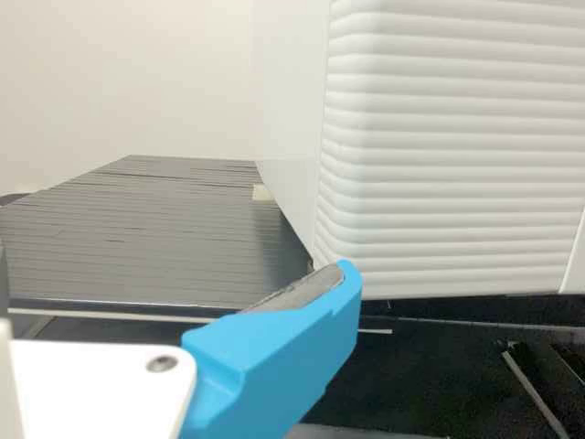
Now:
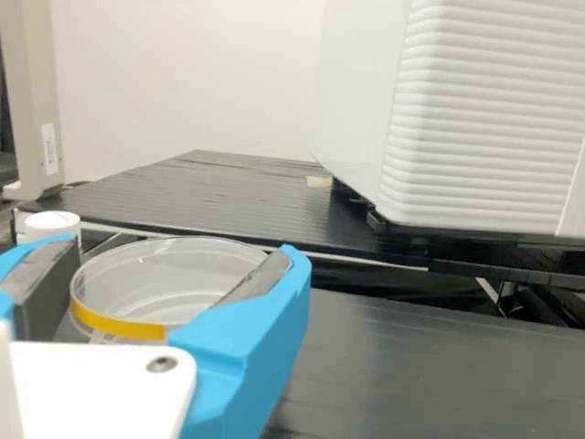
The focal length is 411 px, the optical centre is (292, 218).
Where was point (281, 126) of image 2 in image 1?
[227, 123]
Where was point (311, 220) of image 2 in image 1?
[243, 262]
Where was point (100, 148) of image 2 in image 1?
[21, 160]
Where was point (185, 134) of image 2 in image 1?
[118, 138]
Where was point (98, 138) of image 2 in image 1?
[18, 149]
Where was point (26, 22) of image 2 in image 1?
out of view
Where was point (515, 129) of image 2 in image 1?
[499, 156]
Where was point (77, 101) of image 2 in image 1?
out of view
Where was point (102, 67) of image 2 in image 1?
[14, 66]
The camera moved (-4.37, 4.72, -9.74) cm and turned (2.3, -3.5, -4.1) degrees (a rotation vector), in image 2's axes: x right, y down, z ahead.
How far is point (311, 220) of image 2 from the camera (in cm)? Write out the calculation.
In image 1: (243, 262)
Lens distortion: small
With the camera's turn undone = (243, 262) rotated by (-2.3, 3.5, 4.1) degrees = (265, 276)
Shift in y = 276 - 220 = 56 px
Pixels from centre = 276 - 218 = 58 px
Depth = (focal length * move down - pixels from centre * move ahead) / shift = (411 * 4.72 - 58 * (-9.74)) / 56 = (1939.92 - (-564.92)) / 56 = 2504.84 / 56 = 44.7 cm
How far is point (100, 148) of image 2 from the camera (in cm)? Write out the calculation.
In image 1: (21, 160)
Lens distortion: small
With the camera's turn undone = (21, 160) rotated by (-2.3, 3.5, 4.1) degrees = (61, 161)
Shift in x = 61 - 100 = -39 px
Pixels from centre = 61 - 292 = -231 px
Depth = (focal length * move right - pixels from centre * move ahead) / shift = (411 * (-4.37) - (-231) * (-9.74)) / (-39) = (-1796.07 - 2249.94) / (-39) = -4046.01 / (-39) = 103.7 cm
